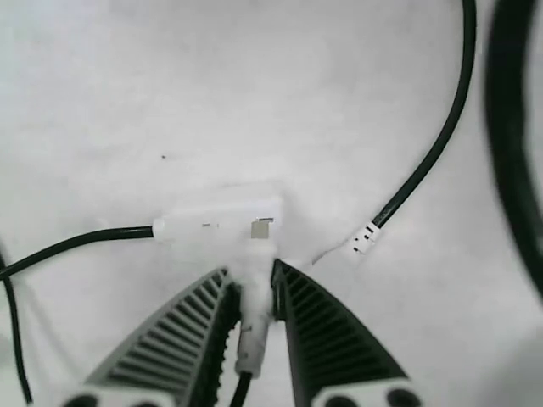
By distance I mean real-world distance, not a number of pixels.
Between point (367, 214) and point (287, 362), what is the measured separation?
0.325 feet

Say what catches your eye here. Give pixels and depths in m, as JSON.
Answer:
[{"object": "white two-prong plug", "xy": [253, 318], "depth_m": 0.119}, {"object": "white outlet socket", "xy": [222, 228], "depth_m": 0.175}]

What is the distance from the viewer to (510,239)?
0.20 metres

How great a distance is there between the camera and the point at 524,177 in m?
0.18

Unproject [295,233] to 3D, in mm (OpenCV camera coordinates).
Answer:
(15, 16, 181)

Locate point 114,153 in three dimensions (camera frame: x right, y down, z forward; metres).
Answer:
(-0.060, -0.018, 0.155)

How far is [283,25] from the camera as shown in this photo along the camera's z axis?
139 mm

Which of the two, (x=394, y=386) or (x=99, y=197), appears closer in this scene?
(x=394, y=386)

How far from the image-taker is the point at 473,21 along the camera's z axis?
0.15m

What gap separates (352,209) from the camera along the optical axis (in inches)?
7.02

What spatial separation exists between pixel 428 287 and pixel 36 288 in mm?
196

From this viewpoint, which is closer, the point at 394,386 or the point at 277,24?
the point at 394,386

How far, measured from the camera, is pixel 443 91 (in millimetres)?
156

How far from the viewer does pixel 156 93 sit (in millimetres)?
146

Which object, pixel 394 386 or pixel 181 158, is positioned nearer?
pixel 394 386

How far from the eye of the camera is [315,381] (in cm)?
8.5

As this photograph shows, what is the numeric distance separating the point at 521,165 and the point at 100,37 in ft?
0.60

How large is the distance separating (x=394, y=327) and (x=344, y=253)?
2.50 inches
